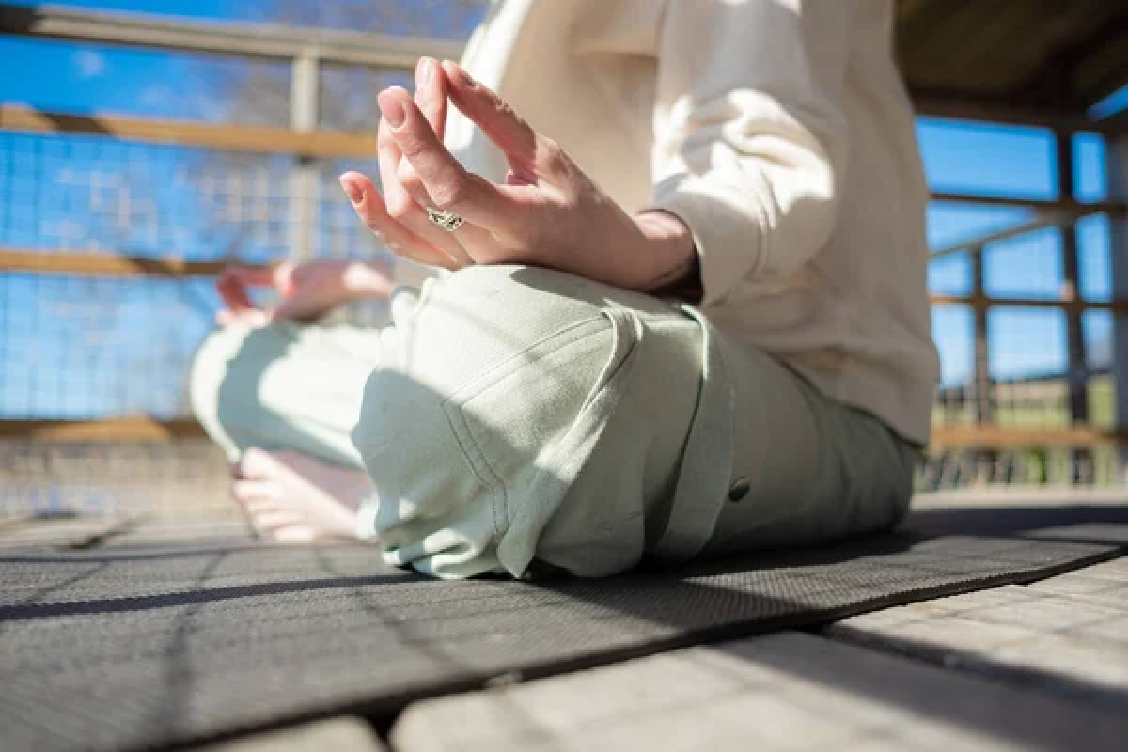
| farther from camera (the wooden post at (1074, 314) vs the point at (589, 455)) | wooden post at (1074, 314) |
| the wooden beam at (1004, 111) to the wooden post at (1074, 314) straight line (meters) | 0.86 |
| real distance the point at (604, 91) to the point at (933, 32) (meters) | 3.49 |
| the wooden beam at (1004, 111) camera depth (meters) | 4.14 |
| distance from camera to the point at (933, 32) (meters) | 4.96 |
| the point at (173, 467) depth estimate (meters) | 3.35 |
| depth of the point at (604, 91) (meters) | 1.94 |
